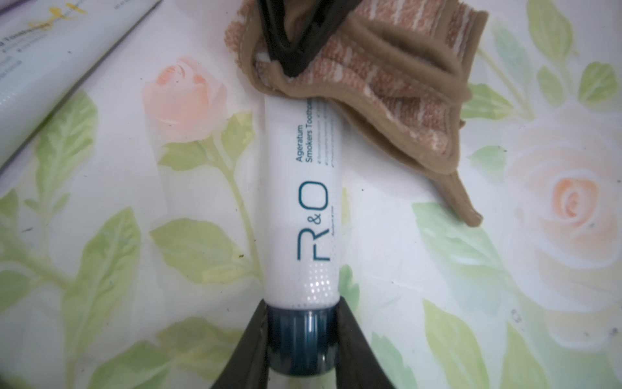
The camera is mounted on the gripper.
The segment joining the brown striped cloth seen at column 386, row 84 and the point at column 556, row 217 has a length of 11.5cm.
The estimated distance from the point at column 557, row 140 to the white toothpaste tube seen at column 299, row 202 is 15.6cm.
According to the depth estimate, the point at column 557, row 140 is 12.5cm from the camera.
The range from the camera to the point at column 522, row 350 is 10.0cm.
